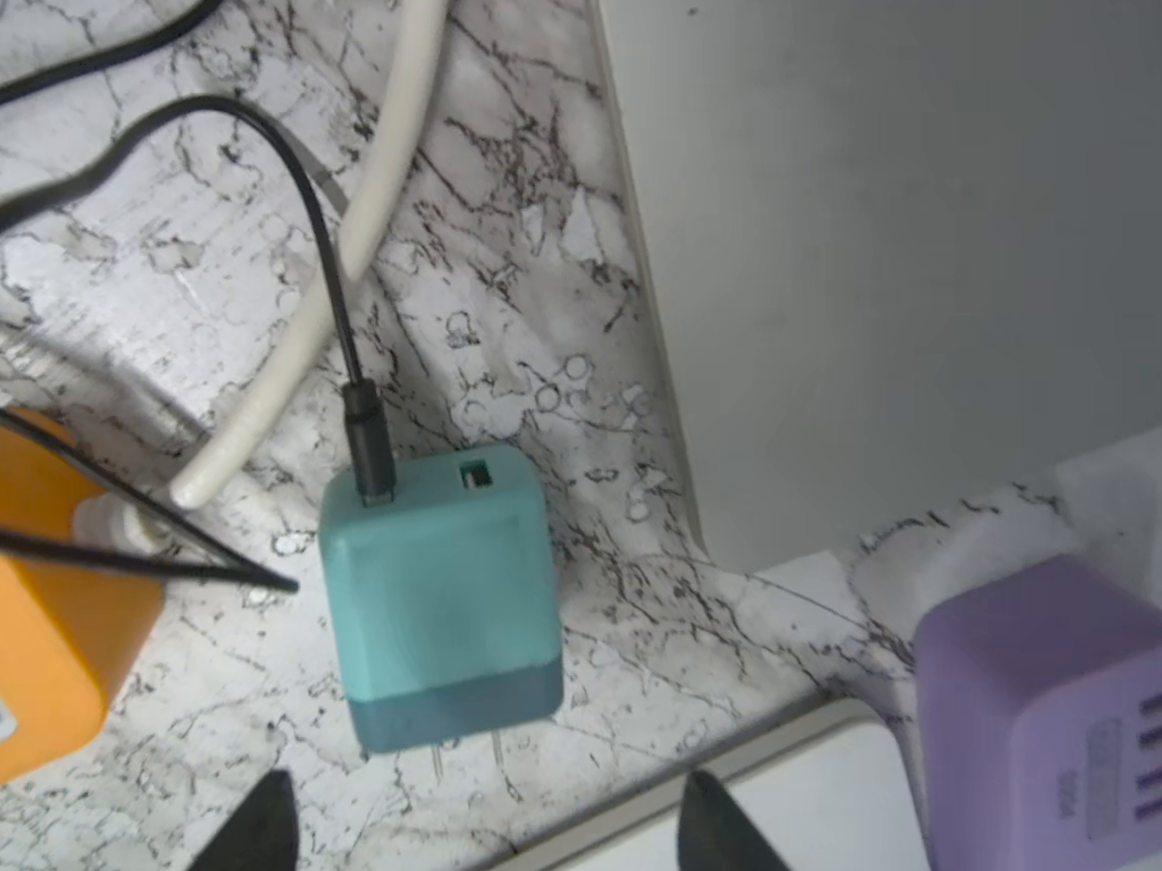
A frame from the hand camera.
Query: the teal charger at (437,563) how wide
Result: Approximately 1.5 inches.
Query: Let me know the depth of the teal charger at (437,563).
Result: The teal charger at (437,563) sits about 4.8 inches away.
